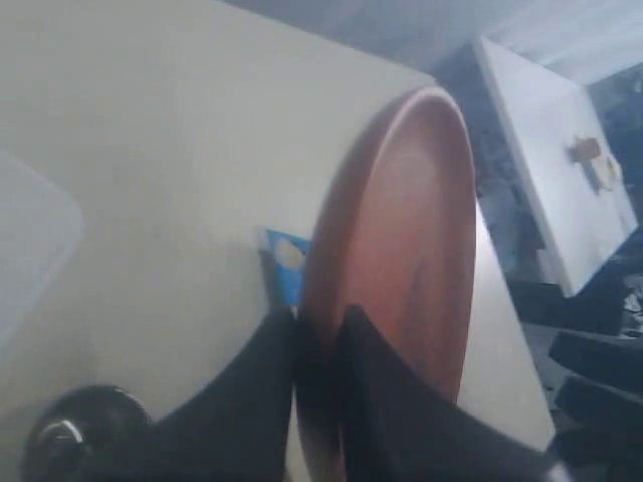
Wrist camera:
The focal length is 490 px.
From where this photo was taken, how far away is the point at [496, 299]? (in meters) 0.872 meters
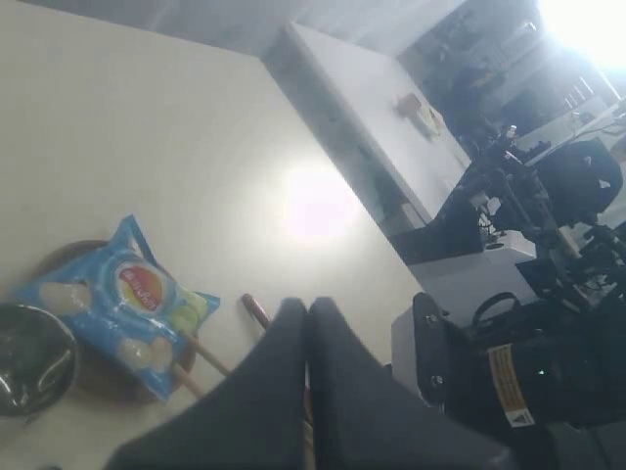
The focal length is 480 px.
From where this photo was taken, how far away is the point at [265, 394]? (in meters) 0.072 meters
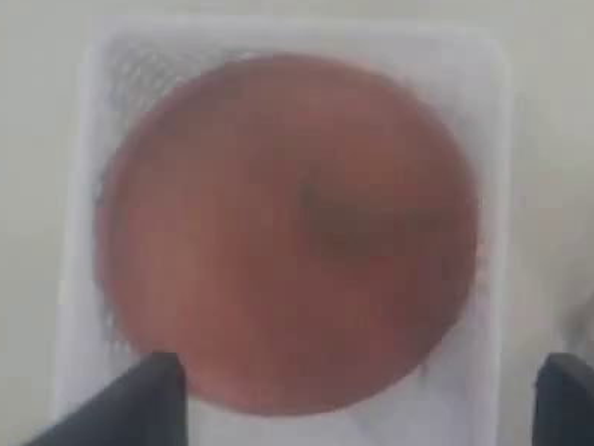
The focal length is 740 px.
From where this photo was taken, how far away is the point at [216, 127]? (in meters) 0.276 meters
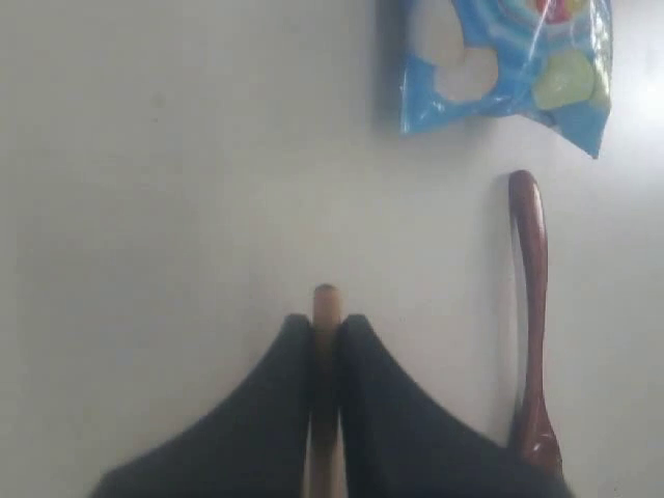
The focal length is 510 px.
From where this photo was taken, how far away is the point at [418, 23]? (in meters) 0.197 meters
